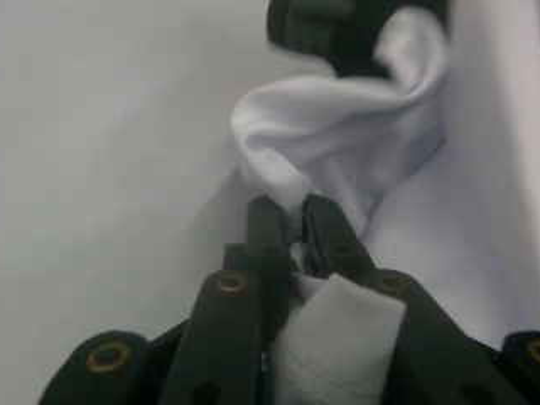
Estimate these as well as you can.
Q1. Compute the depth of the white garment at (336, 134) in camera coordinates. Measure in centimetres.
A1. 12.8 cm or so.

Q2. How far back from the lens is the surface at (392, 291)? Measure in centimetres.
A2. 7.0 cm.

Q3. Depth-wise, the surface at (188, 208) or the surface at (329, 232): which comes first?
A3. The surface at (329, 232) is in front.

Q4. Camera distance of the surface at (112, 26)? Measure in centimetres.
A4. That's 14.8 cm.

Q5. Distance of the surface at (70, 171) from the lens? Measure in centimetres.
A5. 11.8 cm from the camera.

